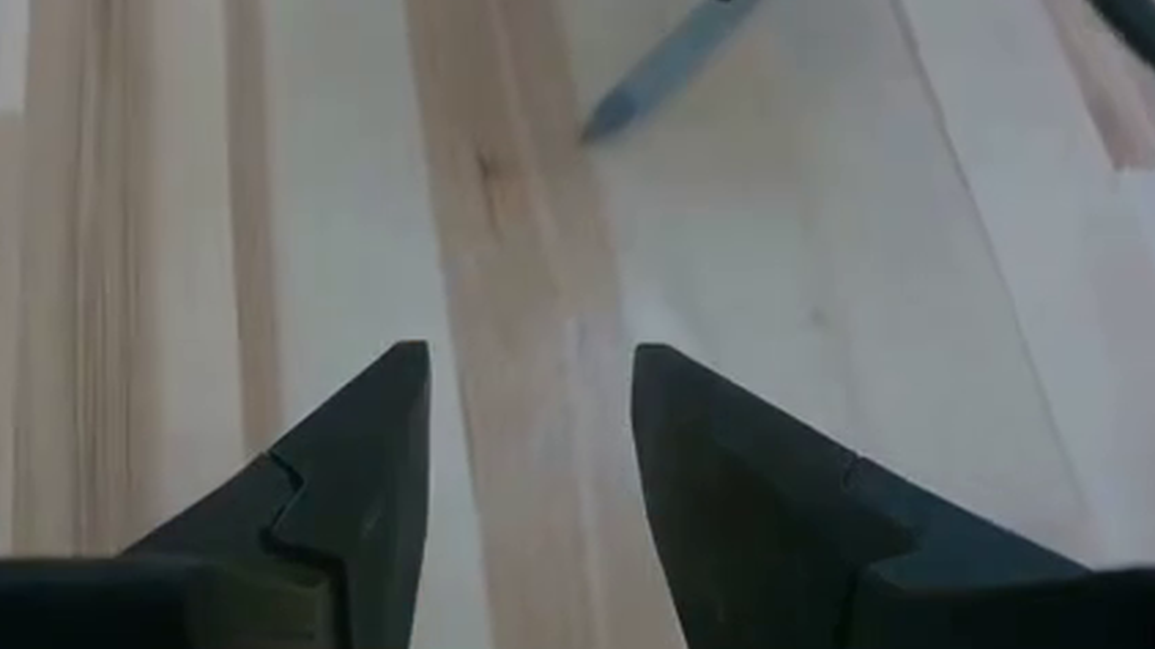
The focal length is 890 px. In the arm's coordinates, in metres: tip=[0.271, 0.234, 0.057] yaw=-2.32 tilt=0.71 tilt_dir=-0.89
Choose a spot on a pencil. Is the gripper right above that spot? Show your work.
Pencil: pixel (691, 39)
Spot straight below the gripper: (457, 444)
Offset right in the image ≈ 0.060 m
Offset up in the image ≈ 0.100 m
Image right, in the arm's axes = (cos(yaw), sin(yaw)) = (cos(-2.32), sin(-2.32)) = (-0.681, -0.732)
Image up, in the arm's axes = (-sin(yaw), cos(yaw)) = (0.732, -0.681)
Move = offset right × image right + offset up × image up = 0.060 × (-0.681, -0.732) + 0.100 × (0.732, -0.681) = (0.032, -0.112) m
Goal = tip + move = (0.271, 0.234) + (0.032, -0.112) = (0.303, 0.122) m
Distance to move = √(0.032² + (-0.112)²) = 0.116 m
Lined up (within 0.02 m)? 0.116 ≥ 0.02, so no
